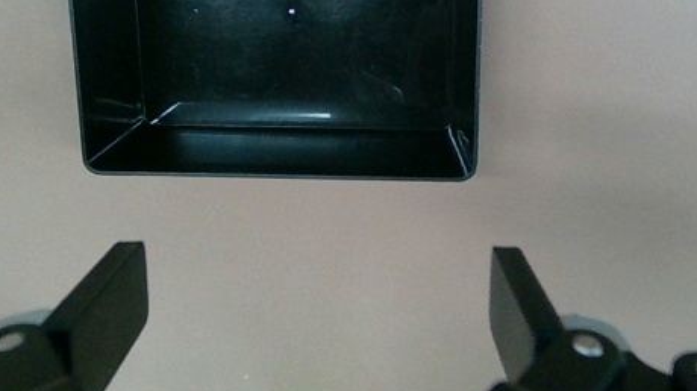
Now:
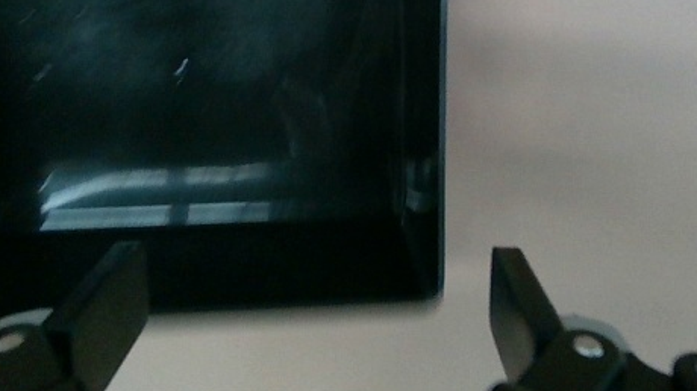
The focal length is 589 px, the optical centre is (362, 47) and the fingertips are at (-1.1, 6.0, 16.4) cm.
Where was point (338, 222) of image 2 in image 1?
[401, 131]
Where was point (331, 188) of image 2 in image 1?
[396, 105]
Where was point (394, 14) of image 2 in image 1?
out of view
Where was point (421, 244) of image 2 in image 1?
[461, 144]
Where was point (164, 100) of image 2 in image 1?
[279, 33]
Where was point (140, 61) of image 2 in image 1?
[264, 4]
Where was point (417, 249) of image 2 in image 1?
[459, 147]
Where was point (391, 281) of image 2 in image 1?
[438, 164]
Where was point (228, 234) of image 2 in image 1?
[318, 132]
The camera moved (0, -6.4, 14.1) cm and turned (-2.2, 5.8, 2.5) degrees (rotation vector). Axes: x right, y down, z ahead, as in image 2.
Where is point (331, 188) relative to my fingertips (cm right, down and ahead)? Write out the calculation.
Match in image 1: (396, 105)
Lens distortion: small
With the camera's turn undone = (396, 105) rotated by (2.2, -5.8, -2.5) degrees = (338, 82)
Disparity in y = 82 − 188 = -106 px
Pixels from centre = 82 − 47 = 35 px
Depth = (focal length × move down − pixels from centre × move ahead) ÷ disparity = (589 × (-6.4) − 35 × 14.1) ÷ (-106) = (-3769.6 − 493.5) ÷ (-106) = -4263.1 ÷ (-106) = 40.2 cm
Right of the camera = (x − centre x) × depth ÷ focal length = (331 − 362) × 40.2 ÷ 589 = -2.1 cm
Down from the camera = (y − centre y) × depth ÷ focal length = (188 − 47) × 40.2 ÷ 589 = 9.6 cm
From the fingertips = (right, down, depth) − fingertips = (-2.1, 9.6, 40.2) − (-1.1, 6.0, 16.4) = (-1.0, 3.6, 23.8) cm
Between the fingers? no
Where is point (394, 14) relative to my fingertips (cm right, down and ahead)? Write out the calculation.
Match in image 1: out of view, so can't triangulate
Depth by eye ≈ 38.8 cm
Right of the camera = (x − centre x) × depth ÷ focal length = (394 − 362) × 38.8 ÷ 589 = 2.1 cm
Down from the camera = (y − centre y) × depth ÷ focal length = (14 − 47) × 38.8 ÷ 589 = -2.2 cm
From the fingertips = (right, down, depth) − fingertips = (2.1, -2.2, 38.8) − (-1.1, 6.0, 16.4) = (3.2, -8.2, 22.4) cm
Between the fingers? no
